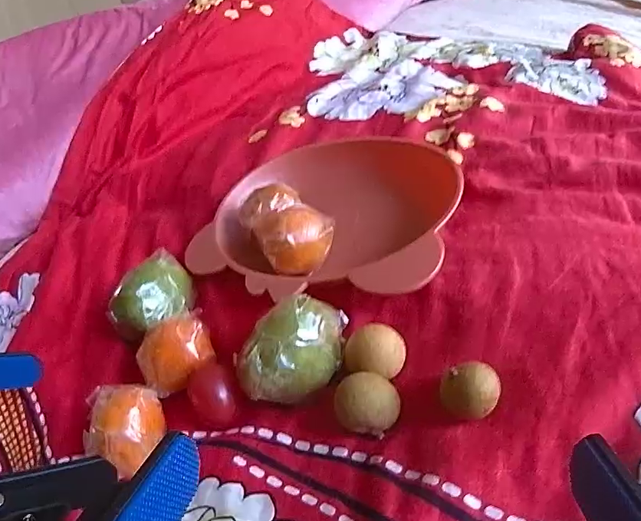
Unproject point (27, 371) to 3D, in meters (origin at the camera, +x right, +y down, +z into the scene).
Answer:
(-0.153, 0.051, 0.203)

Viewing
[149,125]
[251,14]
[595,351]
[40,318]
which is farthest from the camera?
[251,14]

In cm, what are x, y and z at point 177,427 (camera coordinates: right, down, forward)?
(-7.0, 7.7, 20.9)

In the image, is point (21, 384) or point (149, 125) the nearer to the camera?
point (21, 384)

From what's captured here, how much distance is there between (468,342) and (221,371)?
113 mm

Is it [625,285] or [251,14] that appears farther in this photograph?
[251,14]

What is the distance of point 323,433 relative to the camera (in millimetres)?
189

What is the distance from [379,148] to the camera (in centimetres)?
31.3

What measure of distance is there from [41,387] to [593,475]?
27.4cm

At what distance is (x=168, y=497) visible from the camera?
0.307 feet

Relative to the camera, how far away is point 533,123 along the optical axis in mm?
328

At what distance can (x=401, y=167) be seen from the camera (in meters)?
0.30

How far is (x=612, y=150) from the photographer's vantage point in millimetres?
283

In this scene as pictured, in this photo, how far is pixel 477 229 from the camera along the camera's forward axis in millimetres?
251

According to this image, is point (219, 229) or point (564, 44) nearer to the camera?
point (219, 229)

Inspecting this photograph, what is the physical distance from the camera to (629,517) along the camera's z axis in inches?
2.54

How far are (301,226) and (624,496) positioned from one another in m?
0.20

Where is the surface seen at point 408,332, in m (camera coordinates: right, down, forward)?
(0.040, 0.033, 0.212)

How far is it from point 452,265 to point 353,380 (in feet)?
0.27

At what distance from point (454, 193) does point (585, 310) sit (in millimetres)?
99

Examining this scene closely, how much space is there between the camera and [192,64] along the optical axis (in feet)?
1.53

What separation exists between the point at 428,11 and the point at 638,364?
0.90 meters

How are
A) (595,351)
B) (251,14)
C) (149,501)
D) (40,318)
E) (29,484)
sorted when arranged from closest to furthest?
(149,501) → (29,484) → (595,351) → (40,318) → (251,14)
